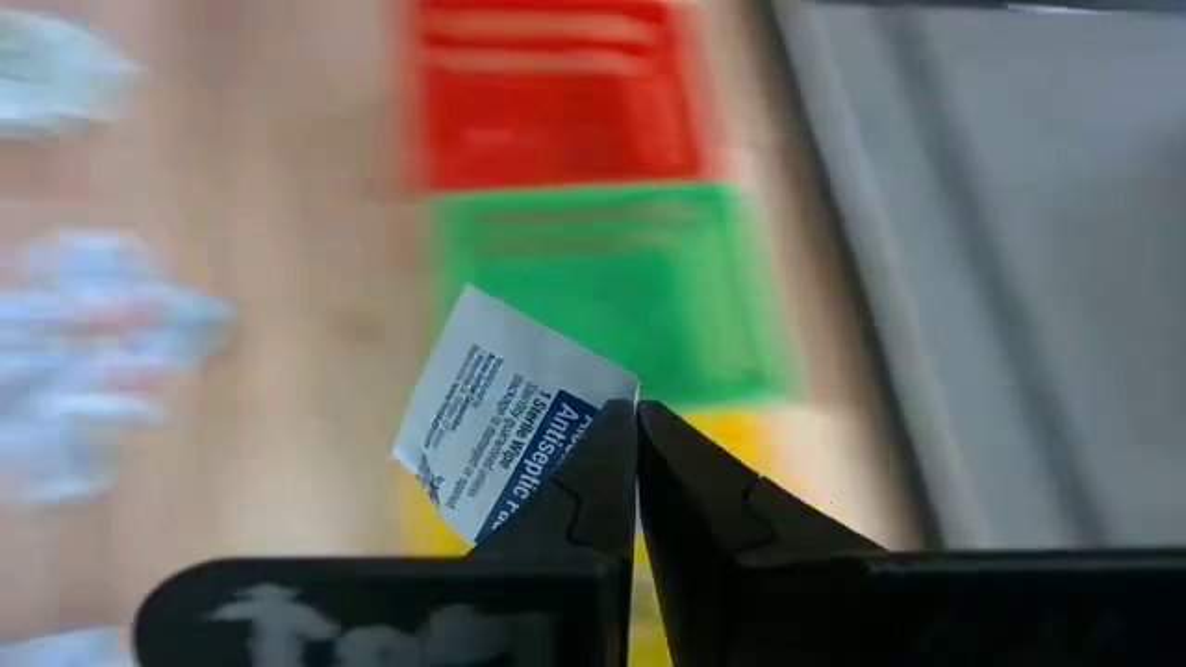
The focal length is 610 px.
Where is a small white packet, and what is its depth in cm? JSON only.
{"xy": [512, 391], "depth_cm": 11.6}
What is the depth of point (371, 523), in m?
0.29
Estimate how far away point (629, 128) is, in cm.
36.3
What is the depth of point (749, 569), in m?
0.06
